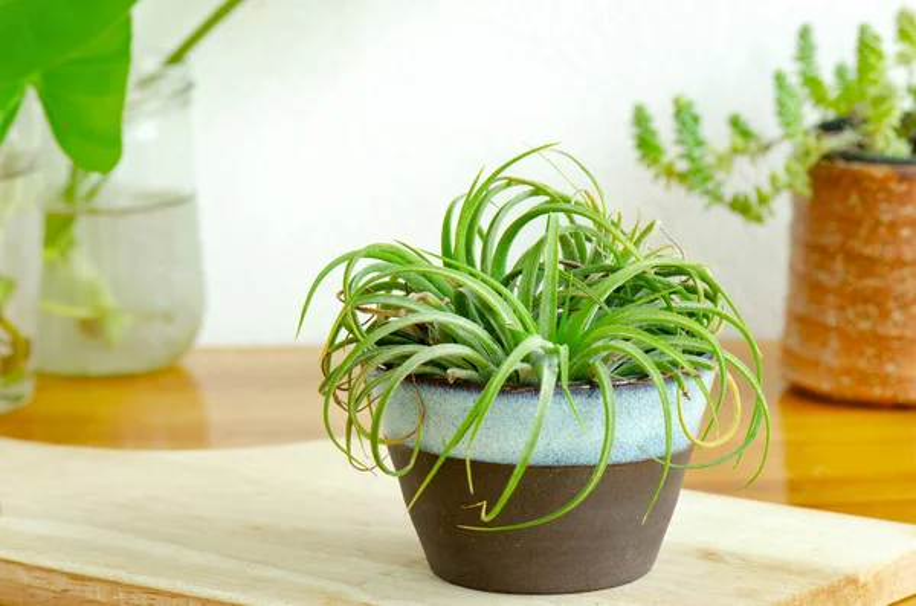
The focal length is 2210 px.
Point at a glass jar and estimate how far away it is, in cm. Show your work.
Location: (127, 248)
Endpoints: (96, 373), (170, 67)
Size in the image = sqrt((170 - 96)**2 + (373 - 67)**2) = 315 px
True size ~ 15.9 cm
Distance from the camera = focal length * true size / size in the image = 2210 * 15.9 / 315 = 111.6 cm
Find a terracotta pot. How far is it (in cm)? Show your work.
Location: (544, 484)
Endpoints: (403, 481), (678, 490)
Size in the image = sqrt((678 - 403)**2 + (490 - 481)**2) = 275 px
True size ~ 8.9 cm
Distance from the camera = focal length * true size / size in the image = 2210 * 8.9 / 275 = 71.5 cm
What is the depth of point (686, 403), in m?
0.715
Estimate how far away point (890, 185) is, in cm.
98.7
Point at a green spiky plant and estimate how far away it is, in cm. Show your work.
Location: (528, 319)
Endpoints: (299, 324), (739, 319)
Size in the image = sqrt((739 - 299)**2 + (324 - 319)**2) = 440 px
True size ~ 14.3 cm
Distance from the camera = focal length * true size / size in the image = 2210 * 14.3 / 440 = 71.8 cm
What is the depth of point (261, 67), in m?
1.184
